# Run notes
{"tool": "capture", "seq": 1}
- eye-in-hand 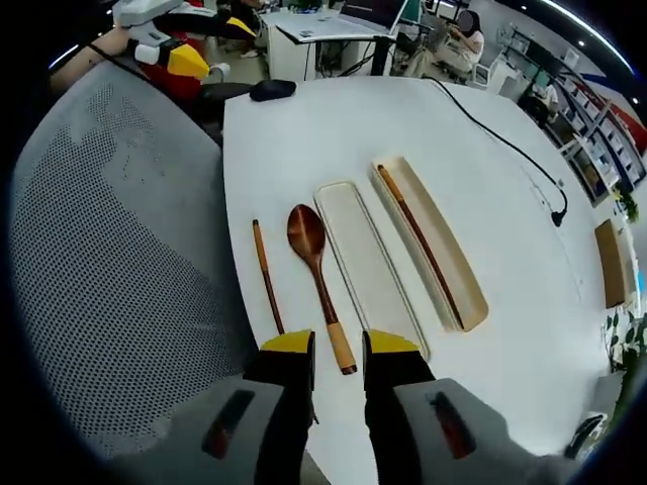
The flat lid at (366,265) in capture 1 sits 23.0 centimetres from the camera.
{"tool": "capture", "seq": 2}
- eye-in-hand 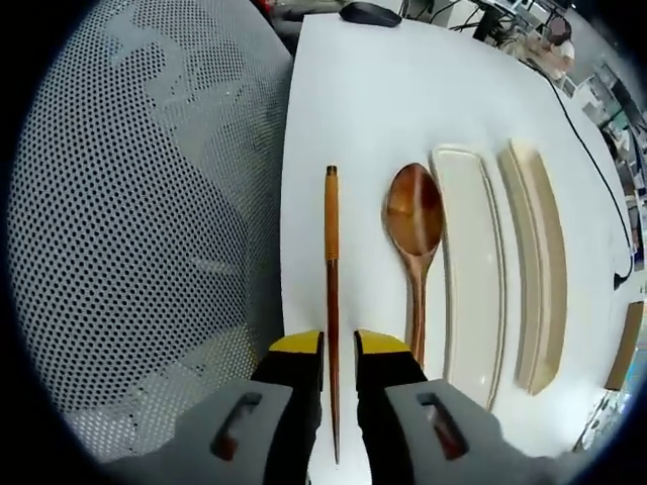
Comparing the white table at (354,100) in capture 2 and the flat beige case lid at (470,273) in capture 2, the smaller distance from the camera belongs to the flat beige case lid.
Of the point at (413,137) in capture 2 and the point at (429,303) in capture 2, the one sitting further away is the point at (413,137) in capture 2.
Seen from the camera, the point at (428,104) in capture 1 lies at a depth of 40.3 centimetres.
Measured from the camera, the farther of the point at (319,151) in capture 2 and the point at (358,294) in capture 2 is the point at (319,151) in capture 2.
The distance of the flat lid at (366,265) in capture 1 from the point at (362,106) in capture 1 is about 32.3 centimetres.
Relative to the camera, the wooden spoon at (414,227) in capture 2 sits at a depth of 12.3 centimetres.
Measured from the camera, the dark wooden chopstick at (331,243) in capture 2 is 13.5 centimetres away.
